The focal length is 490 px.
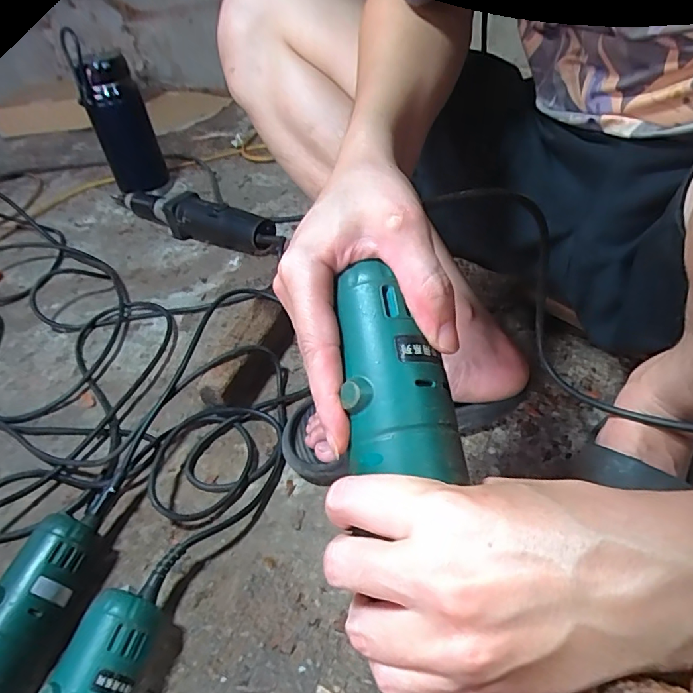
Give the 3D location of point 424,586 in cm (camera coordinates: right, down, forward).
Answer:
(2.5, 7.8, 16.1)

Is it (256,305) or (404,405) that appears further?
(256,305)

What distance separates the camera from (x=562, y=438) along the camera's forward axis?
0.48 meters

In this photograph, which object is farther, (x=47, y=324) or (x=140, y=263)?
(x=140, y=263)

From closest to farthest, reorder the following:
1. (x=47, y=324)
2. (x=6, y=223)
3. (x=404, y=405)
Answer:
1. (x=404, y=405)
2. (x=47, y=324)
3. (x=6, y=223)

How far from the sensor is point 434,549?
16.4 cm

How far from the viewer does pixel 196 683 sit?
14.09 inches

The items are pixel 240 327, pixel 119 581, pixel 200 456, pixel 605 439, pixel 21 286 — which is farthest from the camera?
pixel 21 286

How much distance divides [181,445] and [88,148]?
98.7cm

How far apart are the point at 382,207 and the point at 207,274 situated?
584 mm

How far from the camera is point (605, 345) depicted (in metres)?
0.41

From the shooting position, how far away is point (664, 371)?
1.109 ft

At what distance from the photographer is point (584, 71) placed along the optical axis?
0.37 meters

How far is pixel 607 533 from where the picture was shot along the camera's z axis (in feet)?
0.55

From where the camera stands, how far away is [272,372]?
57.9 centimetres

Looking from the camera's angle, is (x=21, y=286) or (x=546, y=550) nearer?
(x=546, y=550)

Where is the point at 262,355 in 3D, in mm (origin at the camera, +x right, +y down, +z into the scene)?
(-95, 10, 559)

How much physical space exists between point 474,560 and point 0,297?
0.84 m

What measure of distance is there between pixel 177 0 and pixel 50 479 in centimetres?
129.6

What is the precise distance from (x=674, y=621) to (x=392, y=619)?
90mm

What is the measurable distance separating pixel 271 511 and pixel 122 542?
5.33 inches

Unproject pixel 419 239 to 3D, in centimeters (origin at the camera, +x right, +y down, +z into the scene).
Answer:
(3.3, -4.8, 22.3)

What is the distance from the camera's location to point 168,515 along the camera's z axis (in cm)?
44.7
